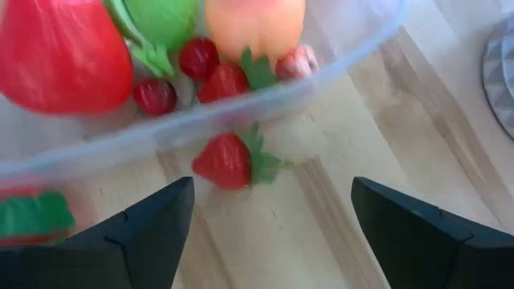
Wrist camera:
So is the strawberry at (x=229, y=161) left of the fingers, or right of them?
Left
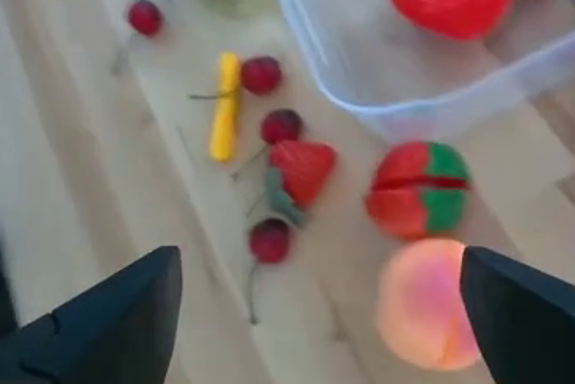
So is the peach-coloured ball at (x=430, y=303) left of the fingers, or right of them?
Right
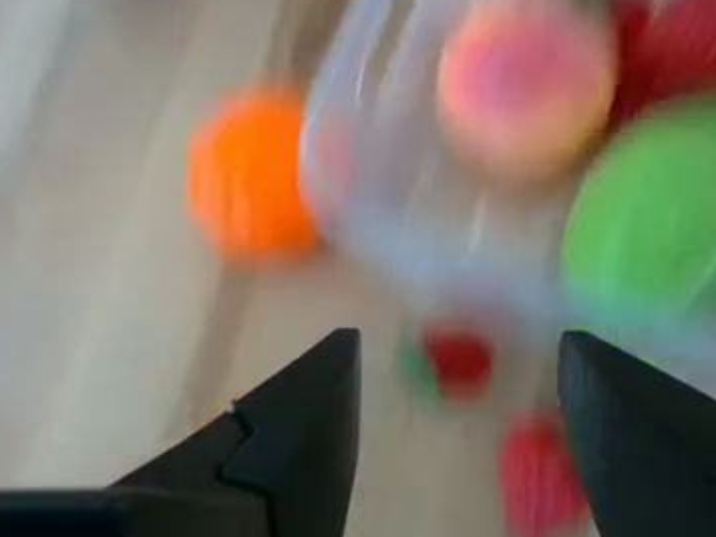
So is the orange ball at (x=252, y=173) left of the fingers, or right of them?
Left
